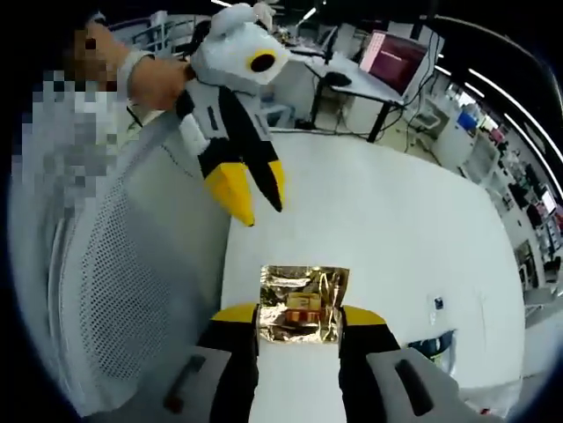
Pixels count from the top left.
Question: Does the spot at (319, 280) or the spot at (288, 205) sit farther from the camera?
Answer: The spot at (288, 205).

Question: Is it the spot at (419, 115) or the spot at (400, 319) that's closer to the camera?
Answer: The spot at (400, 319).

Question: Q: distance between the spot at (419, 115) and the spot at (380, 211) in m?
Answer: 2.621 metres.

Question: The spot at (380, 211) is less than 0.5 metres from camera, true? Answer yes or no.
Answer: Yes.

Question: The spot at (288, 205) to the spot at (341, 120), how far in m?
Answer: 1.923 metres.

